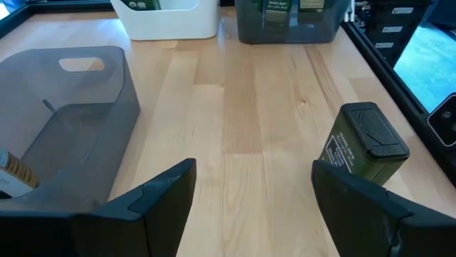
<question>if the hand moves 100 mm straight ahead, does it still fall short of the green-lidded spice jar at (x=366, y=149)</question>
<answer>No</answer>
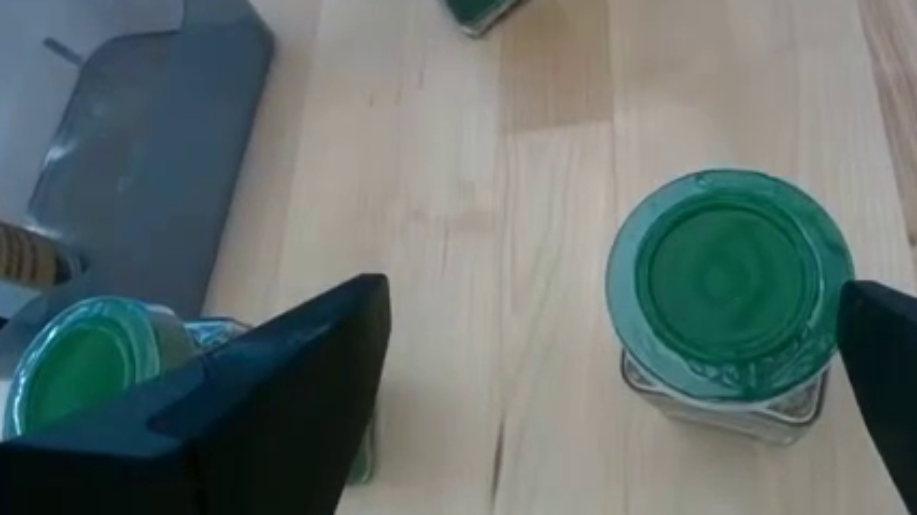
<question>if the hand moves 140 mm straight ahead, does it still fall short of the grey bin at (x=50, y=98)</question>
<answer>Yes</answer>
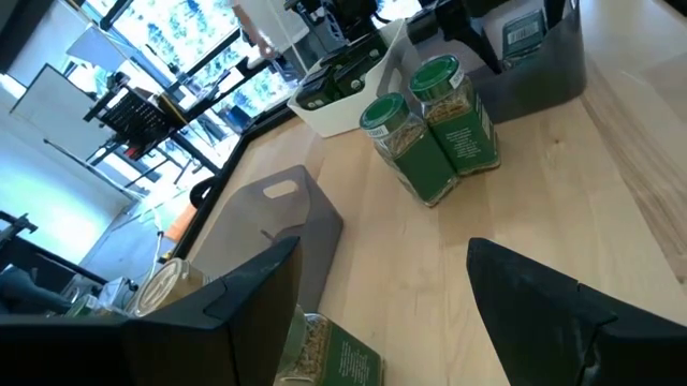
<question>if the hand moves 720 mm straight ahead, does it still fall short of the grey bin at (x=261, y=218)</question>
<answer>No</answer>
